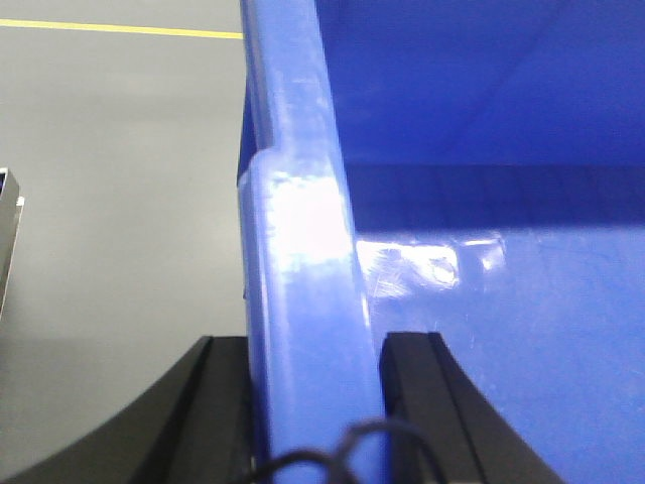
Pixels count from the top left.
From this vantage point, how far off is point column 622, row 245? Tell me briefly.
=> Point column 622, row 245 appears at a camera distance of 34.2 centimeters.
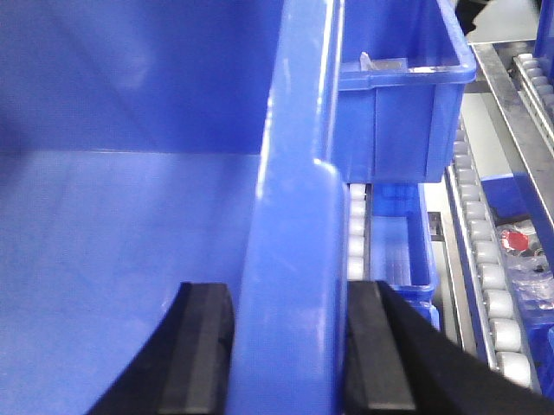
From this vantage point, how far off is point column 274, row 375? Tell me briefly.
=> Point column 274, row 375 appears at a camera distance of 8.2 centimeters.
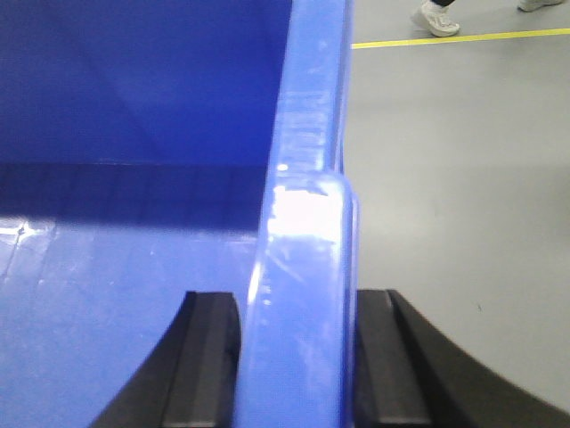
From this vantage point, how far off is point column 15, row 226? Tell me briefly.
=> Point column 15, row 226 appears at a camera distance of 31.3 centimeters.
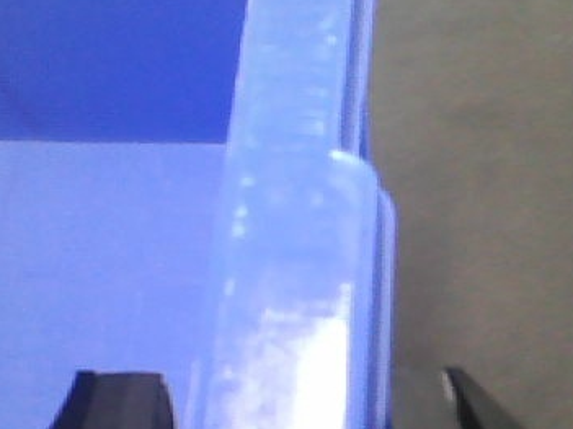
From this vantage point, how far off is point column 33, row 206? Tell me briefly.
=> Point column 33, row 206 appears at a camera distance of 31.0 centimeters.
